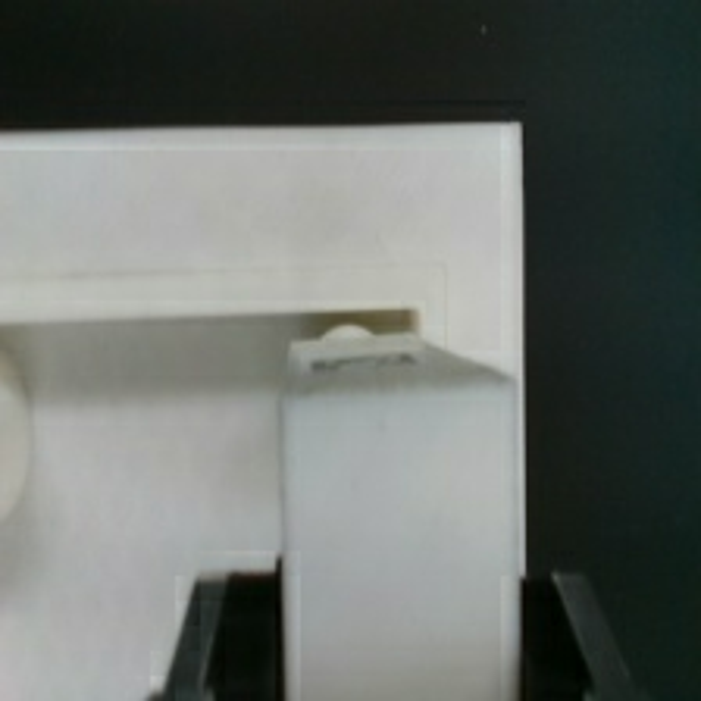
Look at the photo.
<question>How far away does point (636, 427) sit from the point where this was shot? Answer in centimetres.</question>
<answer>16.0 cm</answer>
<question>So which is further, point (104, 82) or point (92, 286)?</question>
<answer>Point (104, 82)</answer>
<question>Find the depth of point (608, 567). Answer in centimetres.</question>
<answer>16.2 cm</answer>
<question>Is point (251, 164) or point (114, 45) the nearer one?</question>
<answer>Point (251, 164)</answer>
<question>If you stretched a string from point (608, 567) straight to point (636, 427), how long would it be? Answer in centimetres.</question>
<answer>2.7 cm</answer>
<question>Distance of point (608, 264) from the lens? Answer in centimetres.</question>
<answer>15.8 cm</answer>
